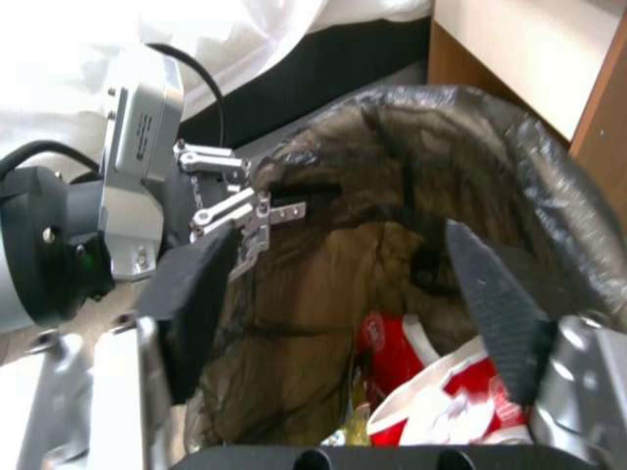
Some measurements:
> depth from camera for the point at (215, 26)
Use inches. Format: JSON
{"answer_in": 18.8}
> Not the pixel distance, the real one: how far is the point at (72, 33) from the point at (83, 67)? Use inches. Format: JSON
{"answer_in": 1.3}
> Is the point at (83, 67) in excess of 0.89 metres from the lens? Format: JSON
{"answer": false}
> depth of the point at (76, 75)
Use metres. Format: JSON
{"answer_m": 0.466}
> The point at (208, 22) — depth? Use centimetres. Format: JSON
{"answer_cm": 47.0}
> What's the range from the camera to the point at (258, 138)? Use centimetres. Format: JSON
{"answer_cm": 65.2}
